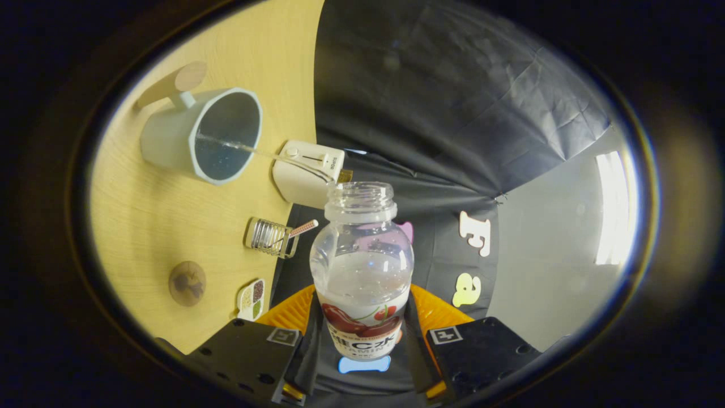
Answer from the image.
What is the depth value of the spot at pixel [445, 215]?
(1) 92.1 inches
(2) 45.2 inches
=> 2
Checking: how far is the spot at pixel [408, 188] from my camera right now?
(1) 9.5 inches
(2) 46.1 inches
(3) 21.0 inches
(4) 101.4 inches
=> 2
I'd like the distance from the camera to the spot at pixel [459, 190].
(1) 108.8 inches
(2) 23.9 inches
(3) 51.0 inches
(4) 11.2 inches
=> 3
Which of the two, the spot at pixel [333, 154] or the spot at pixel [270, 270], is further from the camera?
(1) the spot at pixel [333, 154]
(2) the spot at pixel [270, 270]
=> 2
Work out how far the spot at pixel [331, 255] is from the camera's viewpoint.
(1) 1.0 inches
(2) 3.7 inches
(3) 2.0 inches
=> 2
